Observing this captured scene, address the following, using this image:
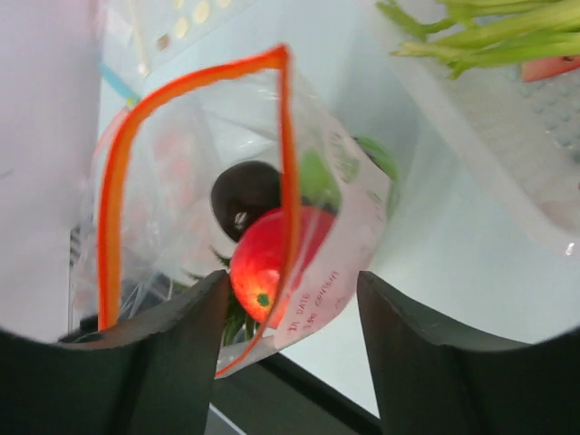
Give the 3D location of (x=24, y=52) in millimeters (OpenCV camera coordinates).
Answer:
(-435, -290, 564)

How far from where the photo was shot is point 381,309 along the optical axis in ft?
0.37

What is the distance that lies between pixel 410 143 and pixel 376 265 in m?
0.13

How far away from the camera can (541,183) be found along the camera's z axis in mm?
219

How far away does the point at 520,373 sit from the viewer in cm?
4.4

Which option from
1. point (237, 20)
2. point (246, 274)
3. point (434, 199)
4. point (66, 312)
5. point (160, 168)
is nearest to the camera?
point (246, 274)

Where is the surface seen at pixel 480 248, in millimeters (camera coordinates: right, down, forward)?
(170, 18, 315)

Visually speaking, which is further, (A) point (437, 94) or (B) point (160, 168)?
(B) point (160, 168)

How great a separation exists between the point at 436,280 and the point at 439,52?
0.21 m

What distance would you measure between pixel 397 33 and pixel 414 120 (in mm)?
115

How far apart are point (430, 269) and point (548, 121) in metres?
0.16

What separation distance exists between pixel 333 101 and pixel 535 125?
0.19 m

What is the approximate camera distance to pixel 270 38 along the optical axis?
1.320 ft

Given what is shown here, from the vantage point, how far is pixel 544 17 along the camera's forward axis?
0.666ft

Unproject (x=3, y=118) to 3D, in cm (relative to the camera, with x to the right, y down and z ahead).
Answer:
(-47.5, -18.4, 57.1)

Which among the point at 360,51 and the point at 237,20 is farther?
the point at 237,20

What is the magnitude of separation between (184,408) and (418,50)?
0.23 m

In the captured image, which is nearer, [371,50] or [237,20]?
[371,50]

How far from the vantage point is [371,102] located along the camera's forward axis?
35.1 cm

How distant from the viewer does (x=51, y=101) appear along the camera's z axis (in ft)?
2.03

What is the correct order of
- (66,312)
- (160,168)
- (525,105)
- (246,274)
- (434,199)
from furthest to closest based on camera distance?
(66,312) > (160,168) > (434,199) > (525,105) > (246,274)

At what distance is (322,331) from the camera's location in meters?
0.43

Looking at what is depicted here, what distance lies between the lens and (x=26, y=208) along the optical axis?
25.52 inches
